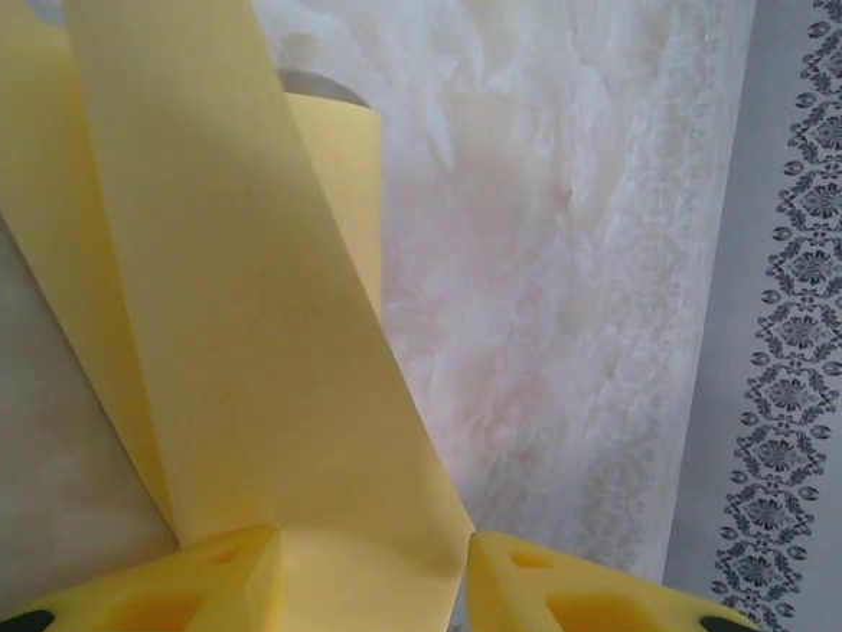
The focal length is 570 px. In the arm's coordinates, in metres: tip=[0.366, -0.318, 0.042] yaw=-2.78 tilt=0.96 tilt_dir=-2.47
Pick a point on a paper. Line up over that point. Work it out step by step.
Paper: at (267, 383)
Going straight down, the gripper lands at: (299, 526)
Error right in the image ≈ -0.003 m
Error up in the image ≈ 0.027 m
Image right, in the arm's axes = (cos(yaw), sin(yaw)) = (cos(-2.78), sin(-2.78)) = (-0.935, -0.354)
Image up, in the arm's axes = (-sin(yaw), cos(yaw)) = (0.354, -0.935)
Move = error right * image right + error up * image up = -0.003 * (-0.935, -0.354) + 0.027 * (0.354, -0.935) = (0.012, -0.024) m
New position = tip + move = (0.366, -0.318) + (0.012, -0.024) = (0.378, -0.342) m
Distance to move = sqrt(0.012^2 + (-0.024)^2) = 0.027 m
Lined up before the move (within 0.02 m)? 0.027 >= 0.02, so no
